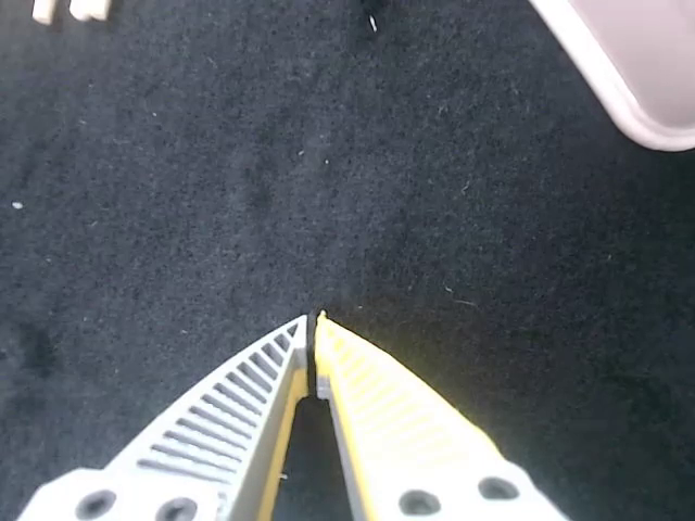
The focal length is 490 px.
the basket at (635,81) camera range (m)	0.140
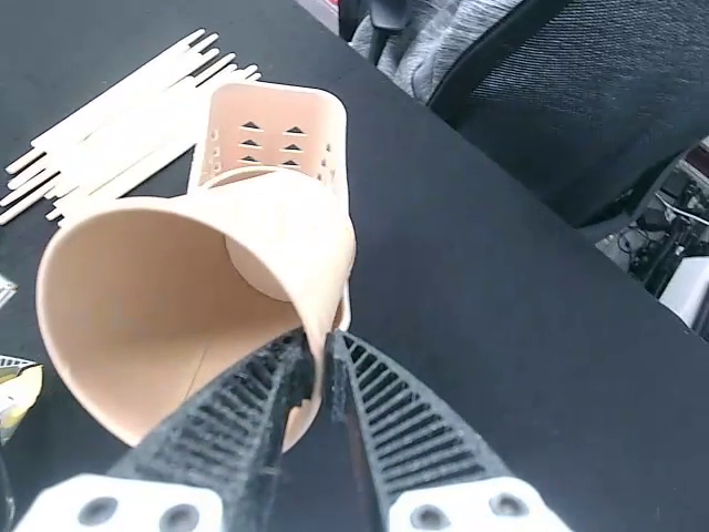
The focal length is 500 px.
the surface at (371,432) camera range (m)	0.096
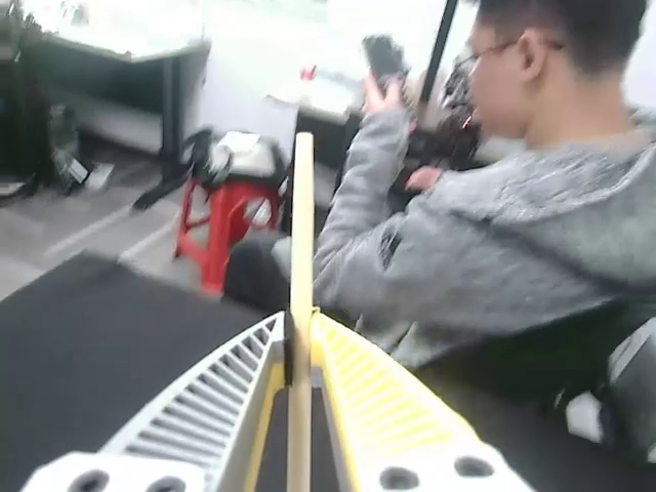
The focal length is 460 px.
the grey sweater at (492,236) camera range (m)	0.537
